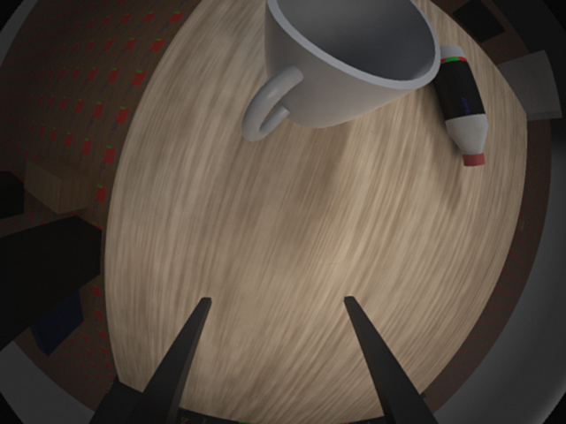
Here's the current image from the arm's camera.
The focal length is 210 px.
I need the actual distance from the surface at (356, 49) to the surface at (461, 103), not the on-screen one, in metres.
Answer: 0.129 m.
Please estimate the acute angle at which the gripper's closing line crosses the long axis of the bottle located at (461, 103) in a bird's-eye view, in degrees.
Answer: 74°.
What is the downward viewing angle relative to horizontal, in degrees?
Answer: 79°.
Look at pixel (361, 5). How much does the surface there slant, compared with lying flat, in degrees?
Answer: 89°.
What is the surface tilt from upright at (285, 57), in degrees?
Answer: 1°.
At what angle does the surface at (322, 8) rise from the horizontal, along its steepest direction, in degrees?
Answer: 88°.
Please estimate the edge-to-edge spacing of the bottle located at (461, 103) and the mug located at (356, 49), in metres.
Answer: 0.104 m.
